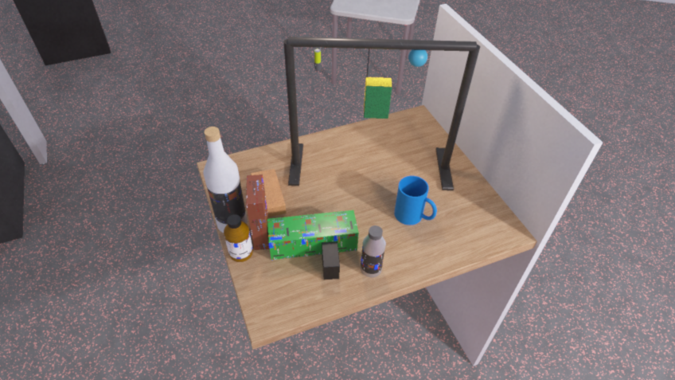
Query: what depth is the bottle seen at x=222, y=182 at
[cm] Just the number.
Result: 107.3
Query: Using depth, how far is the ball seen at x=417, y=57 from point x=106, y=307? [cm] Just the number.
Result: 151.9
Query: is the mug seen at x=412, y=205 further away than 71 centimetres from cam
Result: yes
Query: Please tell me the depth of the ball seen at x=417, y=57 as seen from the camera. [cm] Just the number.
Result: 109.0
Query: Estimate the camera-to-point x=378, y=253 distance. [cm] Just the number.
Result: 106.5
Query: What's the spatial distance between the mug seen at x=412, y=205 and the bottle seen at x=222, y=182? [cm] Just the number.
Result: 45.1
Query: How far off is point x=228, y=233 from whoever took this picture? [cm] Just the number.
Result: 109.1
